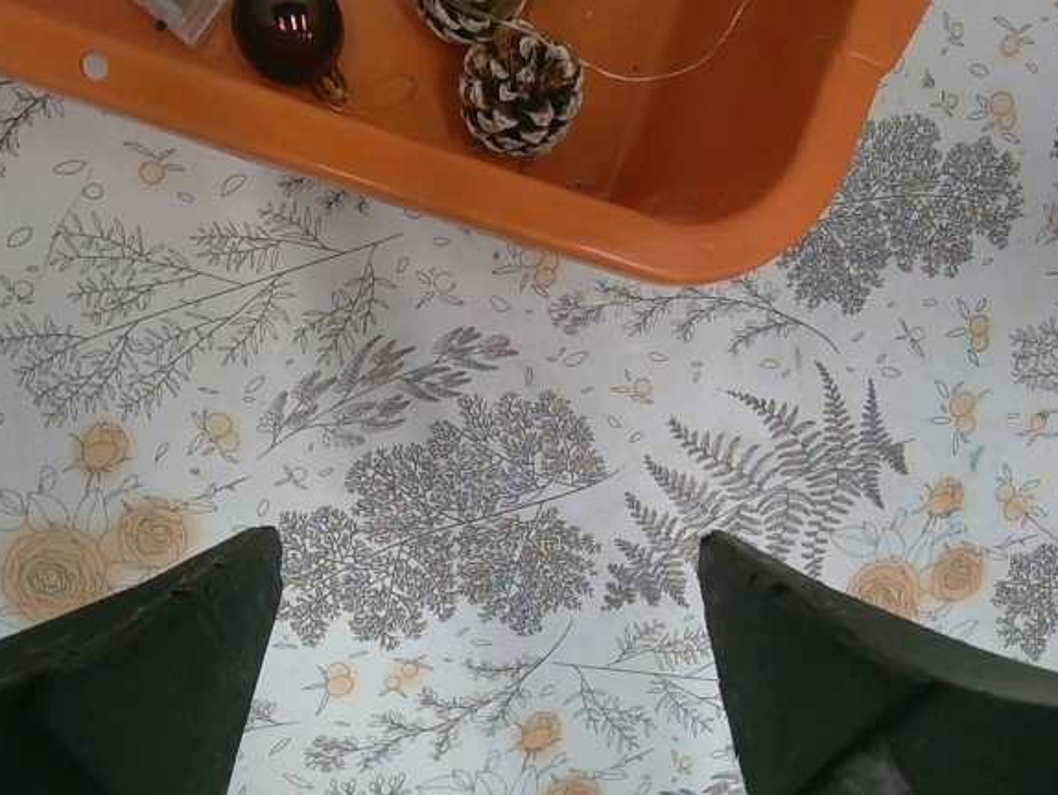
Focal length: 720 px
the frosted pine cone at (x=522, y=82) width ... 4.1 centimetres
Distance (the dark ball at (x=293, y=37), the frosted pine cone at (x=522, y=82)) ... 7.7 centimetres
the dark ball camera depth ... 23.5 centimetres
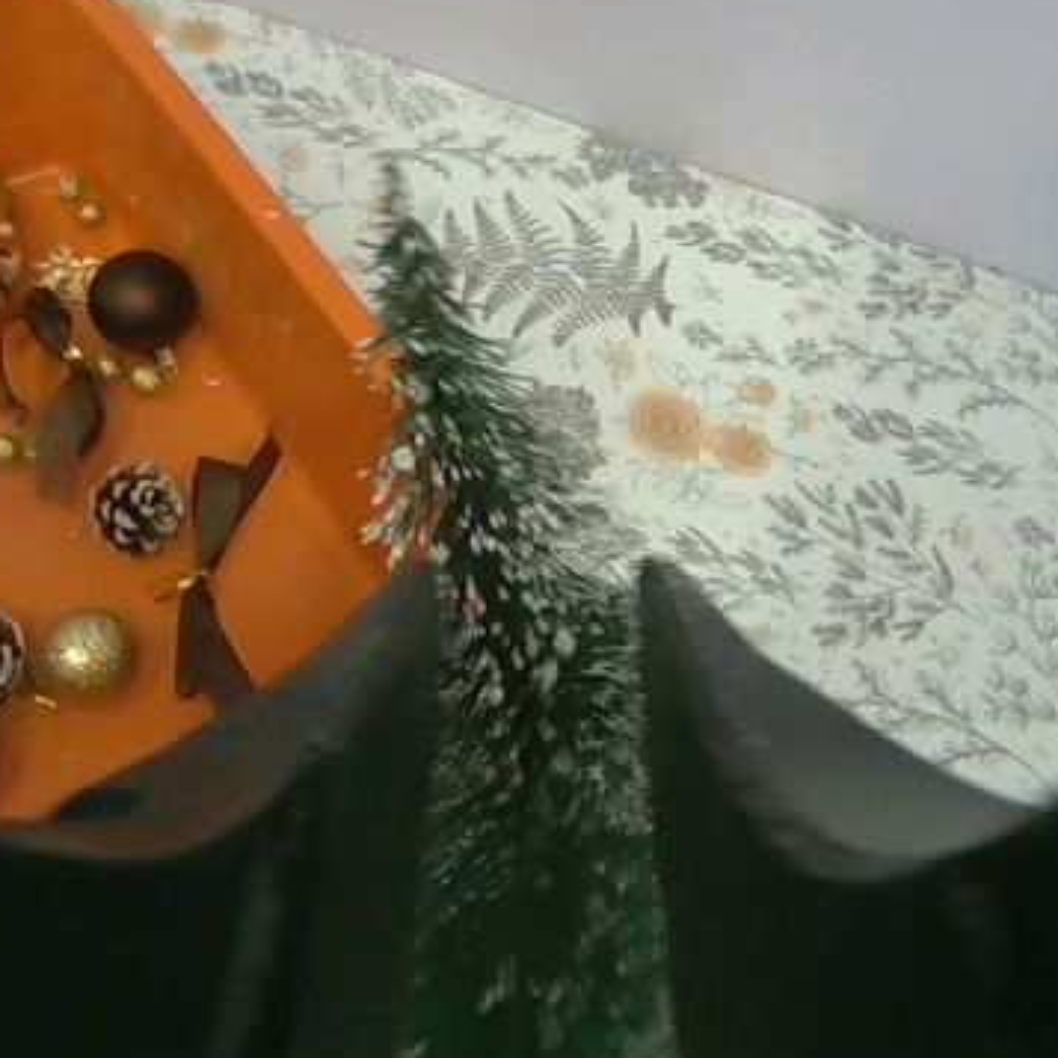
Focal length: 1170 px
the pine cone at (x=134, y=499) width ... 3.6 centimetres
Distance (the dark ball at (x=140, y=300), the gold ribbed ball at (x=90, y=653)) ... 16.4 centimetres
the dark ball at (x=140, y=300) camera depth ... 52.2 centimetres
